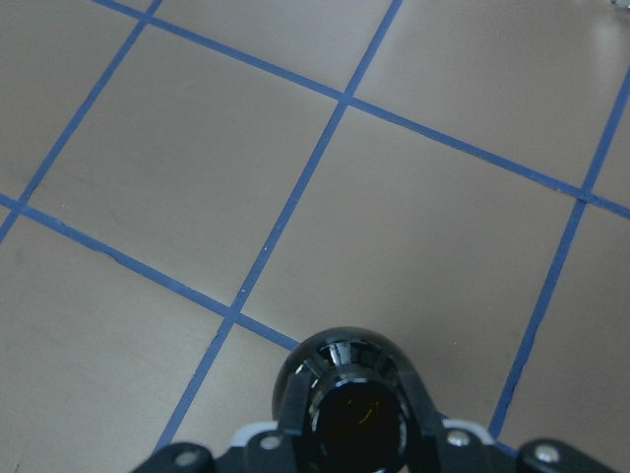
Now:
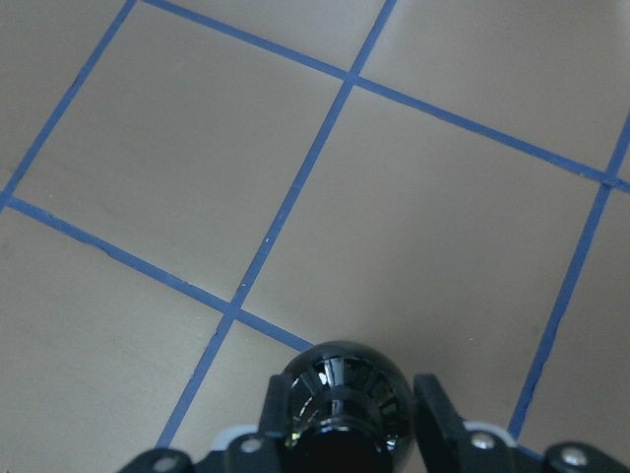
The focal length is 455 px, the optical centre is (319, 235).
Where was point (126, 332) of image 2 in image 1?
[132, 334]
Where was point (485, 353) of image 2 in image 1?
[468, 356]
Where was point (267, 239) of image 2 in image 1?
[265, 248]
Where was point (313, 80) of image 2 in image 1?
[310, 100]
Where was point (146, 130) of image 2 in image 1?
[153, 145]
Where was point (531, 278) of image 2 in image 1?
[511, 286]
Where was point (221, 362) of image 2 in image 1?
[221, 362]
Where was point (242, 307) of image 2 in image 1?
[242, 312]
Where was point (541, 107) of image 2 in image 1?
[522, 128]
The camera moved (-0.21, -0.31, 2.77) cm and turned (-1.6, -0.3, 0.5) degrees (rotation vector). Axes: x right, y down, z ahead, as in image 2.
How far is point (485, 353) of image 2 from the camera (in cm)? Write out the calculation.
Same point in image 1: (468, 356)
Lens distortion: small
With the camera's turn undone = (468, 356) rotated by (1.6, 0.3, -0.5) degrees = (471, 341)
Disparity in x = 471 - 485 = -14 px
Pixels from centre = 471 - 319 = 152 px
Depth = (focal length * move right - pixels from centre * move ahead) / disparity = (455 * (-0.21) - 152 * 2.77) / (-14) = (-95.55 - 421.04) / (-14) = -516.59 / (-14) = 36.9 cm
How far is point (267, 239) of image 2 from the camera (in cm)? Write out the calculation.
Same point in image 1: (265, 248)
Lens distortion: small
With the camera's turn undone = (265, 248) rotated by (1.6, 0.3, -0.5) degrees = (267, 236)
Disparity in y = 236 - 239 = -3 px, too small to triangulate
Depth ~ 39.7 cm
